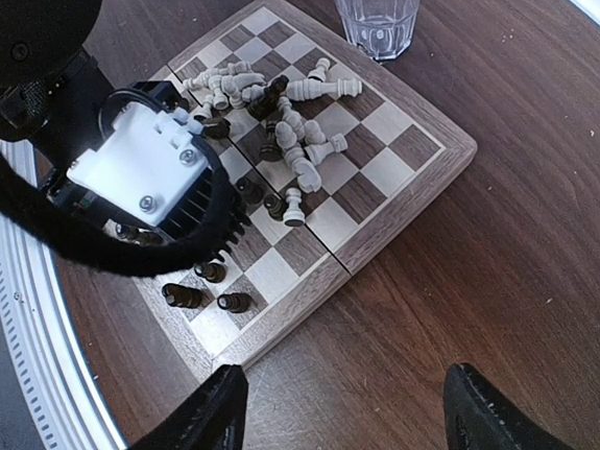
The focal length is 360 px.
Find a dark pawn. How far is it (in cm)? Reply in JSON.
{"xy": [265, 105], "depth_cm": 28.1}
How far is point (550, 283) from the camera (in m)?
0.25
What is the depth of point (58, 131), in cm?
13.3
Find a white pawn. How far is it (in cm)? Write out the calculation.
Position in the image: (293, 217)
Edge pixels: (294, 188), (294, 227)
Size in the image = 227 − 188 = 39 px
Real size ≈ 2.8 cm
Depth = focal length × real size ÷ size in the image = 360 × 2.8 ÷ 39 = 25.8 cm
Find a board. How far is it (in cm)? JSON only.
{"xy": [407, 151], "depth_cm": 27.1}
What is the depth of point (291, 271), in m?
0.25
